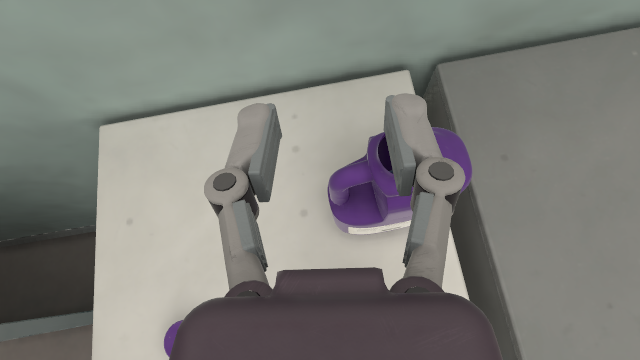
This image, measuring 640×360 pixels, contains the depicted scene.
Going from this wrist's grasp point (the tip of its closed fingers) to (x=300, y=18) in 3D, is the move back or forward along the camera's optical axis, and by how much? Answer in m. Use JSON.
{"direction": "forward", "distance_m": 0.359}

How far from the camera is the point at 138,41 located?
473 millimetres

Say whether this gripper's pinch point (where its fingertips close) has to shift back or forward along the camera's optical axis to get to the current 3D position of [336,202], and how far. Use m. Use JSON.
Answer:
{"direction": "forward", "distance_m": 0.310}

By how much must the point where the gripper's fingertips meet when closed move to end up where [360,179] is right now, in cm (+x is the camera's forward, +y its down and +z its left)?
(23.2, 1.6, -3.8)

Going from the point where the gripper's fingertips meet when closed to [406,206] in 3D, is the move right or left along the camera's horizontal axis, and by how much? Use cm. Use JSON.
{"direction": "right", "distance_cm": 8.8}

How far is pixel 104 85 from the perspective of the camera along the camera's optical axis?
0.553 meters

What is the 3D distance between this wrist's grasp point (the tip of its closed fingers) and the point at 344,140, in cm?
48.2

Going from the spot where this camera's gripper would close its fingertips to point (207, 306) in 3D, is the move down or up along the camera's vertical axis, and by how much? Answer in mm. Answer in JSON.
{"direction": "down", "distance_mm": 40}

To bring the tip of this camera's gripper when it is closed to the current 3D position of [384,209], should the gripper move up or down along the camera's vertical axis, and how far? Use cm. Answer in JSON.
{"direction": "down", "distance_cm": 5.0}

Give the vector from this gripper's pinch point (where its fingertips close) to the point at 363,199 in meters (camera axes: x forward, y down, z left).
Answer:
(0.313, 0.042, -0.052)

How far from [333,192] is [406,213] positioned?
0.286 feet

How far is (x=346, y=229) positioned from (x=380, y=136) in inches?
7.76

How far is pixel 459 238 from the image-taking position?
0.660 meters

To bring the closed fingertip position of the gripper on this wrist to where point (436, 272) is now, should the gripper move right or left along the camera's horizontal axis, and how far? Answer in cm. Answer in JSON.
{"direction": "right", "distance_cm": 2.3}

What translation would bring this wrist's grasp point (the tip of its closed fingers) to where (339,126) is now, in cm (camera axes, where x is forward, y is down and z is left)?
(48.5, -7.9, -3.1)

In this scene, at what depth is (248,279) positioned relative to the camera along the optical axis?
0.267 ft

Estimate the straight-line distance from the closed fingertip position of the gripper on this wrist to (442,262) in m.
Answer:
0.059

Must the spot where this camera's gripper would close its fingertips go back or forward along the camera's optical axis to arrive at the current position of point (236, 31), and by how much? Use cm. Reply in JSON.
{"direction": "forward", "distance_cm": 36.4}

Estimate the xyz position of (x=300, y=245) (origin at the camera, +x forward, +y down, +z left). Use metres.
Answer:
(0.553, 0.107, 0.032)
